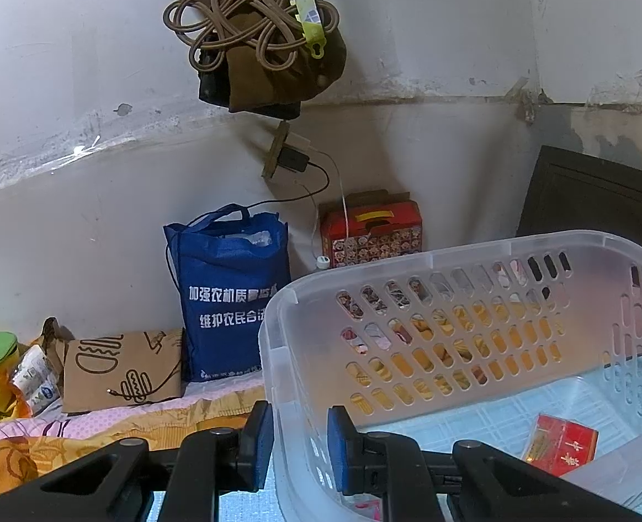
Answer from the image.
Of the point at (530, 156) and the point at (203, 484), which lies nearer to the camera?
Answer:
The point at (203, 484).
Estimate, in the real 3D scene, the distance from the point at (364, 78) to the point at (146, 358).
Answer:
865mm.
What's the depth to the point at (364, 78)?
Answer:
961mm.
For the log: distance between the point at (488, 286) and the point at (469, 367)?
Answer:
63mm.
How far back from the lens is the point at (469, 367)?
Answer:
291mm.
